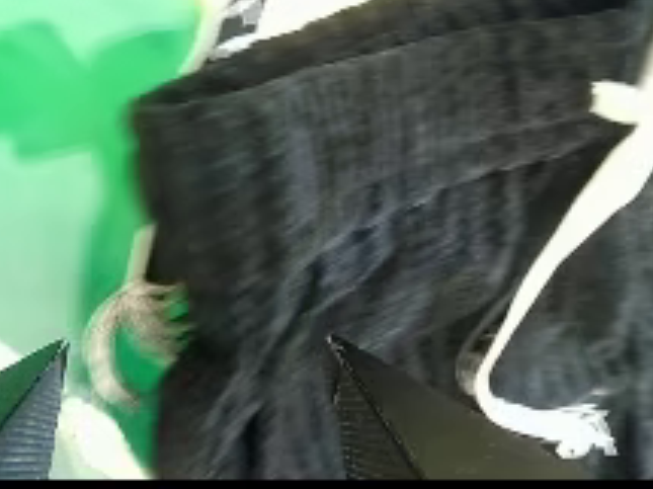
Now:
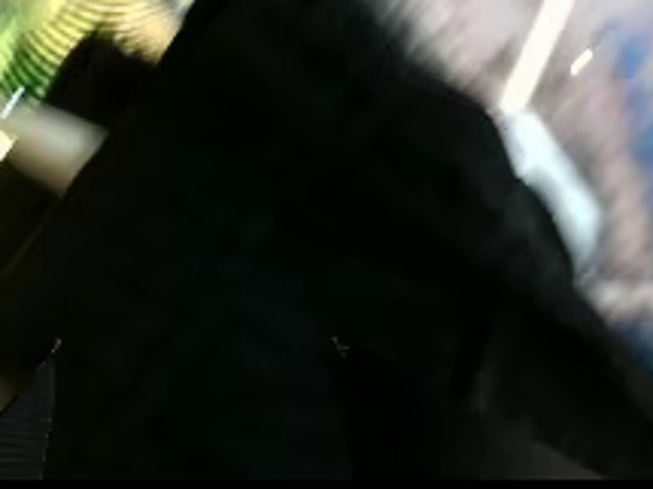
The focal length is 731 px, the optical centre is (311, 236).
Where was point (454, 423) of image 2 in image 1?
on the gripper
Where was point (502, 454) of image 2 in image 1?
on the gripper
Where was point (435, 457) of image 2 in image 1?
on the gripper
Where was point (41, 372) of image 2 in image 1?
on the gripper
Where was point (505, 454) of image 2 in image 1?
on the gripper
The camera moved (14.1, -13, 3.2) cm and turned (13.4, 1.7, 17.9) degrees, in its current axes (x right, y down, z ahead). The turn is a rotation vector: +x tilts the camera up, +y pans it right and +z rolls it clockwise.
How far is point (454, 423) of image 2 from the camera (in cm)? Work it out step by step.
In image 1: it moves with the camera, so can't triangulate
Estimated depth ≈ 11.8 cm
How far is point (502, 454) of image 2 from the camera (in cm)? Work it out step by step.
In image 1: it moves with the camera, so can't triangulate
Estimated depth ≈ 10.8 cm
